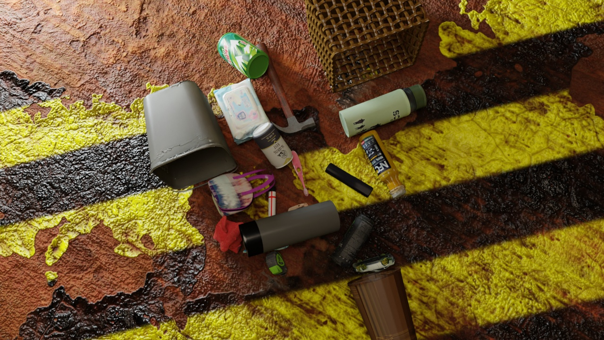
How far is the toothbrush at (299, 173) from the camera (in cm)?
117.7
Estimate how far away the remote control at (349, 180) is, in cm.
116.1
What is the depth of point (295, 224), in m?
1.03
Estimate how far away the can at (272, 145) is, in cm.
115.4
